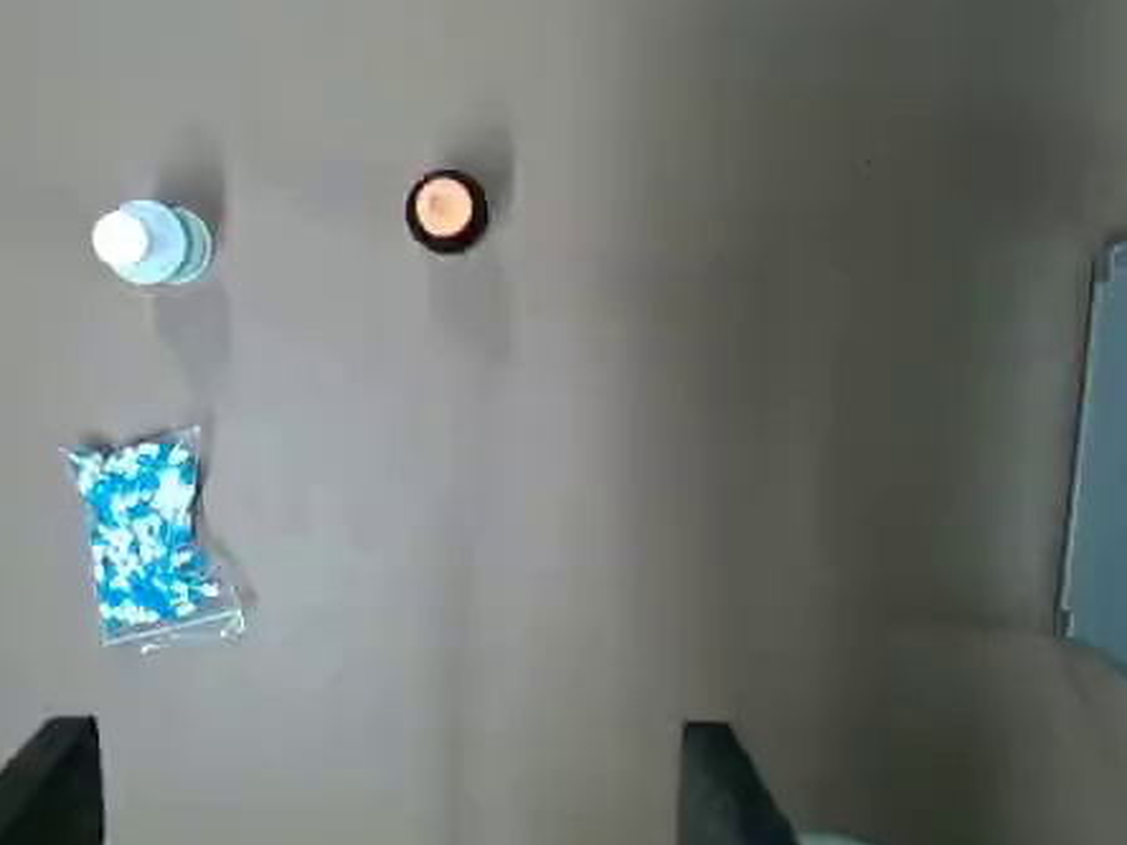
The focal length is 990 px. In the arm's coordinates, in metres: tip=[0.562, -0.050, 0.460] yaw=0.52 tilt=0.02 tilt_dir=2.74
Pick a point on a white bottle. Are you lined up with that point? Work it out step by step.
White bottle: pixel (148, 239)
Where the gripper would land: (458, 417)
Gap right in the image ≈ -0.162 m
Gap up in the image ≈ 0.105 m
Image right, in the arm's axes = (cos(yaw), sin(yaw)) = (cos(0.52), sin(0.52)) = (0.868, 0.497)
Image up, in the arm's axes = (-sin(yaw), cos(yaw)) = (-0.497, 0.868)
Move = gap right × image right + gap up × image up = -0.162 × (0.868, 0.497) + 0.105 × (-0.497, 0.868) = (-0.193, 0.011) m
Goal = tip + move = (0.562, -0.050) + (-0.193, 0.011) = (0.369, -0.039) m
Length of the move = √((-0.193)² + 0.011²) = 0.193 m
Lined up (within 0.02 m)? 0.193 ≥ 0.02, so no
